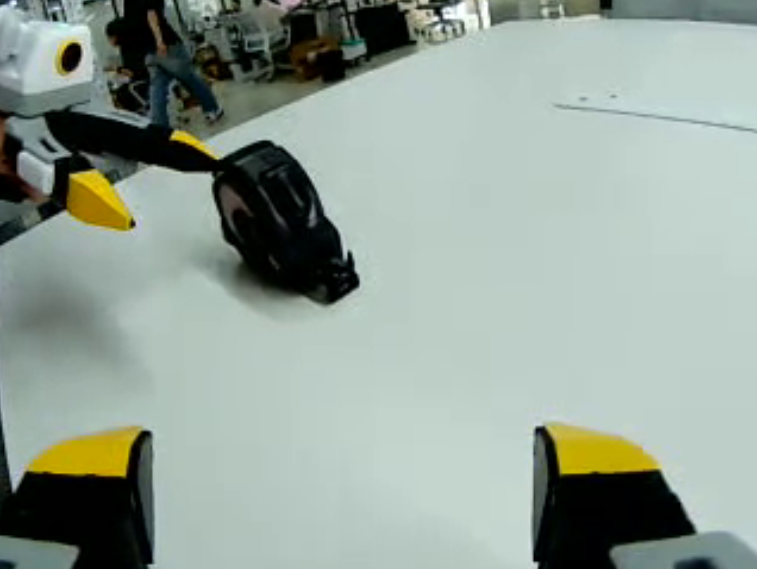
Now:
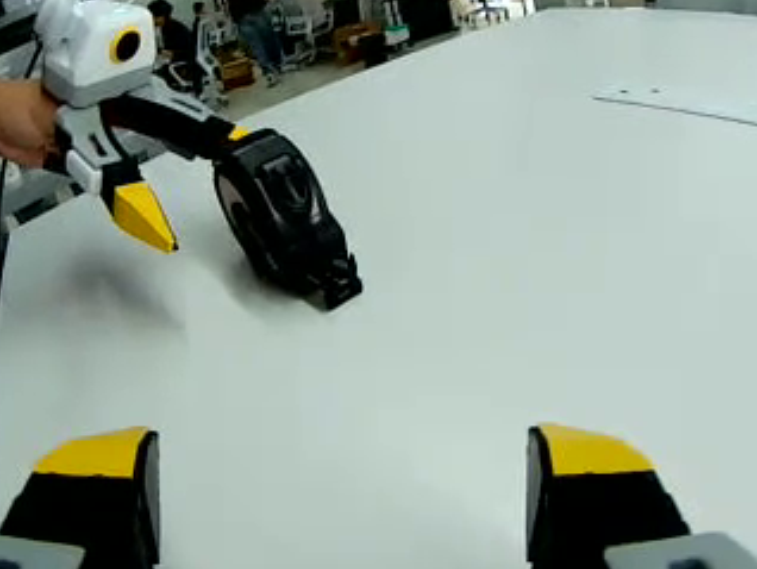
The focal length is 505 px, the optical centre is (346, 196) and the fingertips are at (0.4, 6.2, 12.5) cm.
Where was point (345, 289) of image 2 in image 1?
[345, 283]
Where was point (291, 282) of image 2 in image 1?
[291, 280]
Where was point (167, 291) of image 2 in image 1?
[166, 297]
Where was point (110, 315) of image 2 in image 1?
[114, 321]
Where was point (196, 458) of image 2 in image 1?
[193, 463]
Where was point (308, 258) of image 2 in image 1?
[306, 258]
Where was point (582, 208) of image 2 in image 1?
[554, 204]
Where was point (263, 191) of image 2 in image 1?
[266, 197]
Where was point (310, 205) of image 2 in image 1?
[309, 210]
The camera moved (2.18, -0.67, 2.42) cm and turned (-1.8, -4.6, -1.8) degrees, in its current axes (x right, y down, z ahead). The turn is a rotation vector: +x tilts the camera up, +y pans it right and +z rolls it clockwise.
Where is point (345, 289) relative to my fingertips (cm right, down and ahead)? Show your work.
Match in image 1: (345, 283)
Lens distortion: small
Without the rotation = (345, 283) rotated by (1.8, 4.6, 1.8) degrees = (383, 268)
Parallax in x = 383 − 345 = 38 px
Pixels from centre = 383 − 346 = 37 px
Depth = (focal length × move right − pixels from centre × move ahead) / parallax = (505 × 2.18 − 37 × 2.42) / 38 = (1100.9 − 89.54) / 38 = 1011.36 / 38 = 26.6 cm
Right of the camera = (x − centre x) × depth / focal length = (345 − 346) × 26.6 / 505 = -0.1 cm
Down from the camera = (y − centre y) × depth / focal length = (289 − 196) × 26.6 / 505 = 4.9 cm
From the fingertips = (right, down, depth) − fingertips = (-0.1, 4.9, 26.6) − (0.4, 6.2, 12.5) = (-0.5, -1.3, 14.1) cm
If I closed now, would that point be between the fingertips? no
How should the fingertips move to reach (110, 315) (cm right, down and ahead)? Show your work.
Match in image 1: (114, 321)
Lens distortion: large, but it has little effect on this depth
Without the rotation = (114, 321) rotated by (1.8, 4.6, 1.8) degrees = (159, 294)
Parallax in x = 159 − 110 = 49 px
Pixels from centre = 159 − 346 = -187 px
Depth = (focal length × move right − pixels from centre × move ahead) / parallax = (505 × 2.18 − (-187) × 2.42) / 49 = (1100.9 − (-452.54)) / 49 = 1553.44 / 49 = 31.7 cm
Right of the camera ≈ -16.5 cm
Down from the camera ≈ 8.3 cm
From the fingertips = (right, down, depth) − fingertips = (-16.5, 8.3, 31.7) − (0.4, 6.2, 12.5) = (-16.9, 2.1, 19.2) cm
If I closed now, would that point be between the fingertips? no
